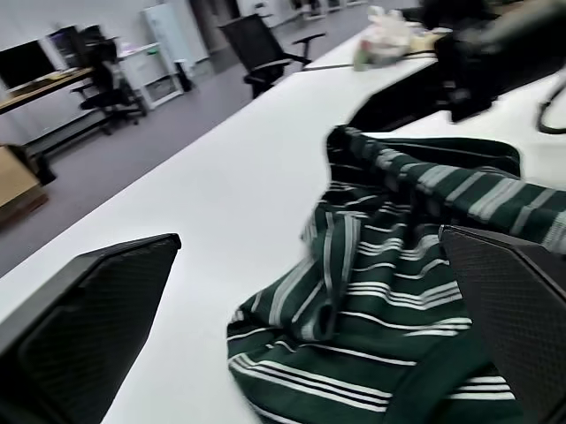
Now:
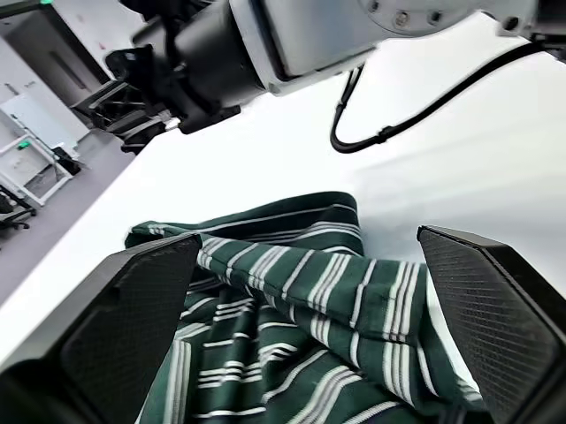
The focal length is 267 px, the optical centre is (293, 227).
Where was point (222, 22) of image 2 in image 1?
out of view
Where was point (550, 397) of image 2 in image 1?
on the gripper
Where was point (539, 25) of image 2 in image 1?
out of view
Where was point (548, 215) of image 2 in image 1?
out of view
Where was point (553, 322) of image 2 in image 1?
on the gripper
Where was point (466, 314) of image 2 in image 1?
on the gripper
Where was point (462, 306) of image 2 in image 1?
on the gripper
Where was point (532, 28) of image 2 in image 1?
out of view
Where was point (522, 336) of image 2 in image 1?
on the gripper
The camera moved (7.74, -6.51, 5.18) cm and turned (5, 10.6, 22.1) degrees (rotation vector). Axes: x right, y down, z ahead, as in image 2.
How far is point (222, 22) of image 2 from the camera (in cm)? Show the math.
In image 1: out of view, so can't triangulate
Depth ≈ 13.1 cm
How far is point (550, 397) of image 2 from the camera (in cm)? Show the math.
In image 1: it moves with the camera, so can't triangulate
Depth ≈ 4.8 cm
